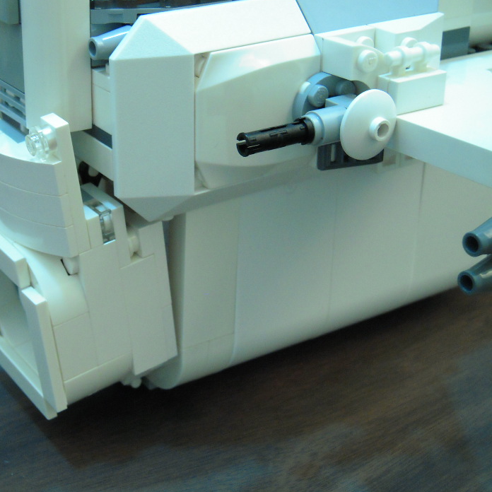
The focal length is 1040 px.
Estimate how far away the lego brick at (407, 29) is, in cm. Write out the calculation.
Opposite edges: (374, 42), (442, 30)
Physical size ≈ 1.7 cm
Apparent size = √((442 - 374)² + (42 - 30)²) = 69 px
Depth = focal length × physical size / apparent size = 1040 × 1.7 / 69 = 25.6 cm
